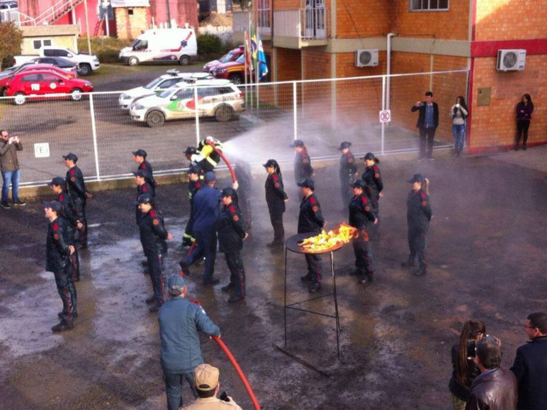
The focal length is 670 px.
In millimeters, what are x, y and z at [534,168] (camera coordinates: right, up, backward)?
(6743, 954, -17266)

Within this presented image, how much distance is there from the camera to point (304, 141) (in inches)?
790

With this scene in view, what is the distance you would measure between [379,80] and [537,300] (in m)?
13.9

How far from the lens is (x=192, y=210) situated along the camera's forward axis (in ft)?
36.6

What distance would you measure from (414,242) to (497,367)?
18.7 feet

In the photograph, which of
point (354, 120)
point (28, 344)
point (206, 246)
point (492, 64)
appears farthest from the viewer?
point (354, 120)

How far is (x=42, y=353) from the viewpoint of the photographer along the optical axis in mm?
8594

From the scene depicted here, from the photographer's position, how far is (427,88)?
20391mm

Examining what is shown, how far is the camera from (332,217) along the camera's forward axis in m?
13.9

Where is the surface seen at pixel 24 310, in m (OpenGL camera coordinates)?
(-3.71, -1.56, -9.96)

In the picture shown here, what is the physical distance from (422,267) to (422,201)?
1122mm

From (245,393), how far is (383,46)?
1745 centimetres

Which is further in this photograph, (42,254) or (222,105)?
(222,105)

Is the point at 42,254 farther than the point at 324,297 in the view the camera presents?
Yes

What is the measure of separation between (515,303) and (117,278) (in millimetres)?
6228

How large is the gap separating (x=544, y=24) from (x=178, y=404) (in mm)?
16331

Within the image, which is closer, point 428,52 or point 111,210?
point 111,210

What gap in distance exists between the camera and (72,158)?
39.2 feet

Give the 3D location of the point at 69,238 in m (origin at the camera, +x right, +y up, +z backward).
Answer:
(-2.82, -0.47, -9.24)

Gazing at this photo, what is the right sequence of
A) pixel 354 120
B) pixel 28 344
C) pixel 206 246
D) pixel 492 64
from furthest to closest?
pixel 354 120
pixel 492 64
pixel 206 246
pixel 28 344

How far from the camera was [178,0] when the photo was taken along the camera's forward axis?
2192 inches

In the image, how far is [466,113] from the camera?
18.1 meters

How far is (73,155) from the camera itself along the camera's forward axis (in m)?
12.1
